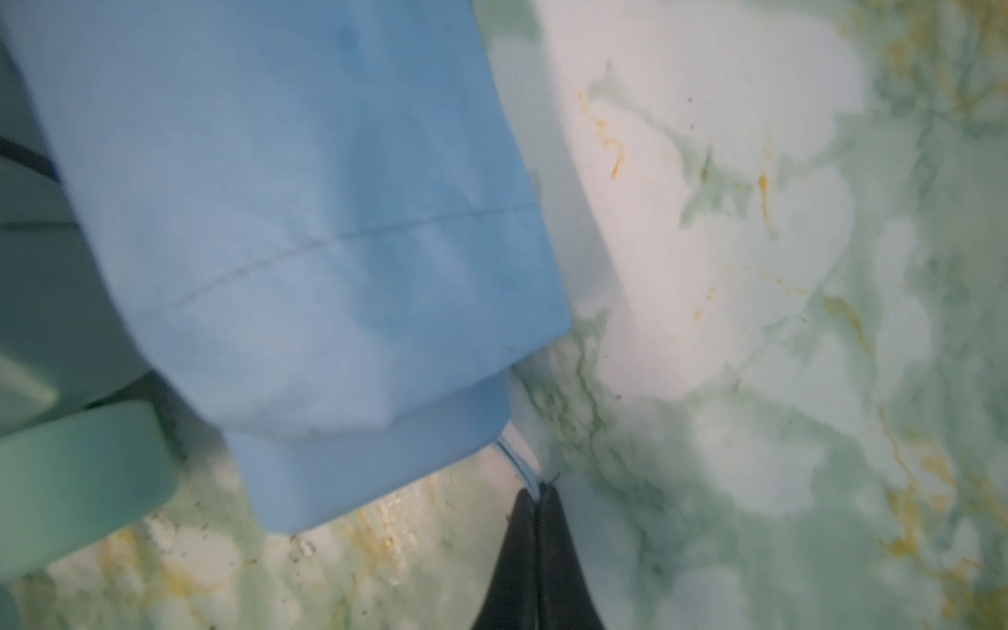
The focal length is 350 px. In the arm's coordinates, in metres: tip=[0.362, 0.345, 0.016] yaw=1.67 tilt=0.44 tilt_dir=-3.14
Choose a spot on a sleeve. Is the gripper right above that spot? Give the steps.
Sleeve: at (273, 191)
Going straight down, the gripper lands at: (525, 509)
Gap right in the image ~ -0.041 m
Gap up in the image ~ 0.067 m
Image right, in the arm's axes = (cos(yaw), sin(yaw)) = (cos(1.67), sin(1.67)) = (-0.099, 0.995)
Image up, in the arm's axes = (-sin(yaw), cos(yaw)) = (-0.995, -0.099)
Move = gap right * image right + gap up * image up = -0.041 * (-0.099, 0.995) + 0.067 * (-0.995, -0.099) = (-0.063, -0.047) m
Target = tip + move = (0.362, 0.345) + (-0.063, -0.047) = (0.299, 0.298) m
Length of the move = sqrt((-0.063)**2 + (-0.047)**2) = 0.079 m
Lined up (within 0.02 m)? 0.079 >= 0.02, so no
